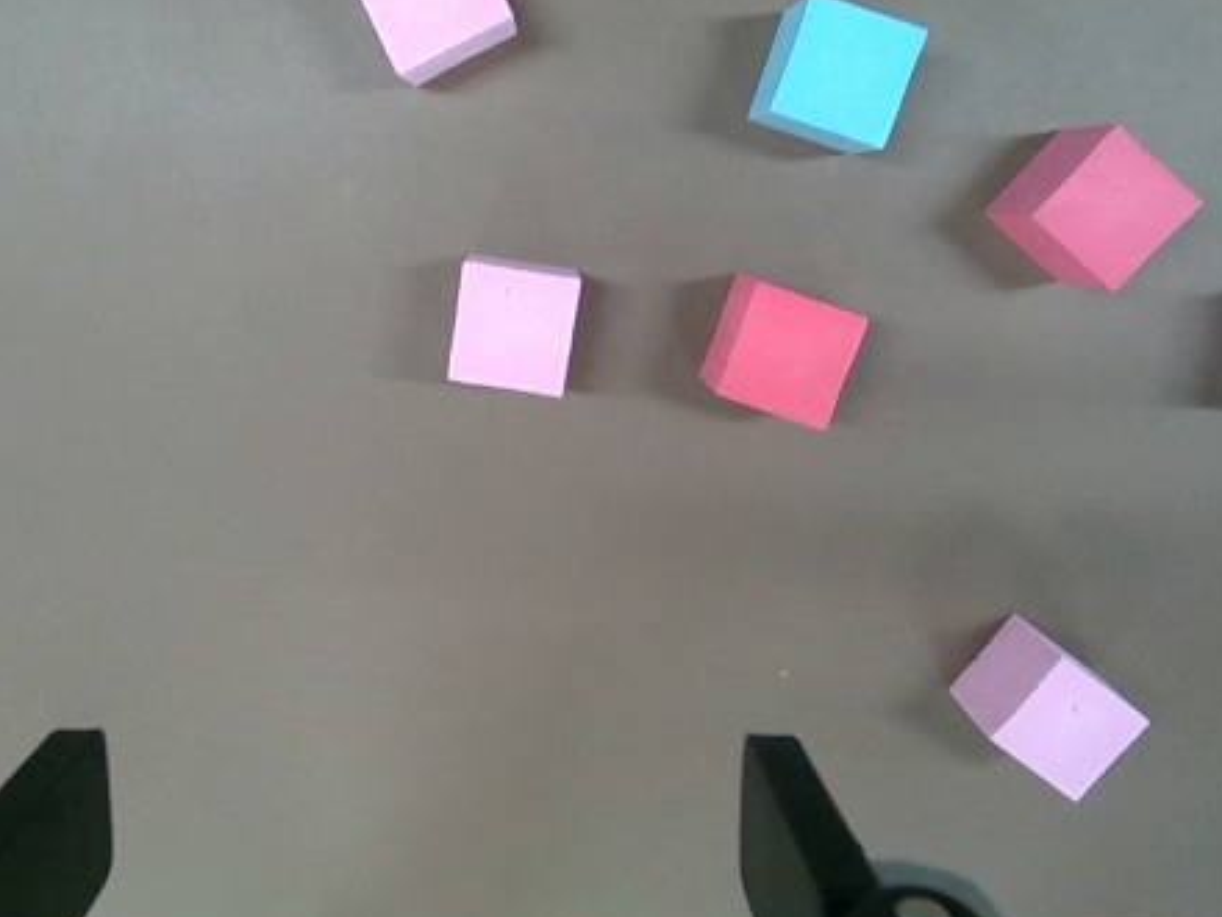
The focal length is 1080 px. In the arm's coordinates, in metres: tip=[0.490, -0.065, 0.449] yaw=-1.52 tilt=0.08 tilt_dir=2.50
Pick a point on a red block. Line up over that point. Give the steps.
Red block: pixel (781, 351)
Where the gripper would land: (513, 381)
Offset right in the picture ≈ 0.137 m
Offset up in the picture ≈ 0.022 m
Picture right, in the arm's axes = (cos(yaw), sin(yaw)) = (cos(-1.52), sin(-1.52)) = (0.051, -0.999)
Picture up, in the arm's axes = (-sin(yaw), cos(yaw)) = (0.999, 0.051)
Move = offset right · picture right + offset up · picture up = 0.137 · (0.051, -0.999) + 0.022 · (0.999, 0.051) = (0.029, -0.136) m
New position = tip + move = (0.490, -0.065) + (0.029, -0.136) = (0.519, -0.201) m
Length of the move = √(0.029² + (-0.136)²) = 0.139 m
Lined up before moving (within 0.02 m)? 0.139 ≥ 0.02, so no
